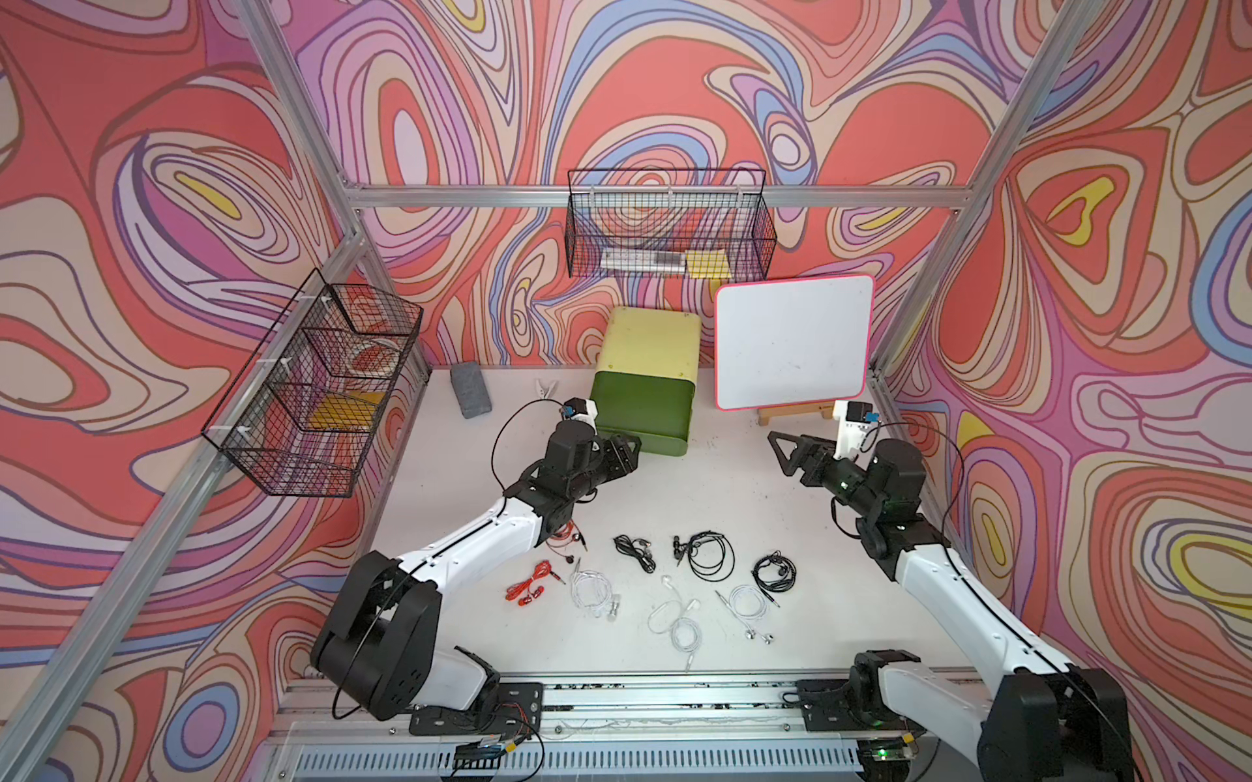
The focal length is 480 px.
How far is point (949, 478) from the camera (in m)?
1.010
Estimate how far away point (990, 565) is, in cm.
90.4
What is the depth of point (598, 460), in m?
0.750
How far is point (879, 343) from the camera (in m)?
1.213
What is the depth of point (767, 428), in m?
1.103
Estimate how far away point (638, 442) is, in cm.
84.3
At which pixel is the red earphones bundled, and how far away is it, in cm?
(543, 568), 88.4 cm
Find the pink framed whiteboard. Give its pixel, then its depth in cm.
(788, 341), 102.7 cm
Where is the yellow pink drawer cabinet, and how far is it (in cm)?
(641, 340), 97.3 cm
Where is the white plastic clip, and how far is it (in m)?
(543, 394), 1.144 m
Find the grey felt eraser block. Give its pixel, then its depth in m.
(467, 378), 1.166 m
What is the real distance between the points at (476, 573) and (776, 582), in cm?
57.9
